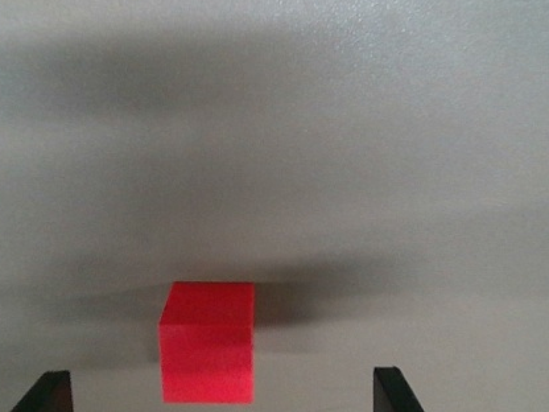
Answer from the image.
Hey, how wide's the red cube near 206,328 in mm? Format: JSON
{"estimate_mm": 35}
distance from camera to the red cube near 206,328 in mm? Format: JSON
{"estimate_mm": 190}
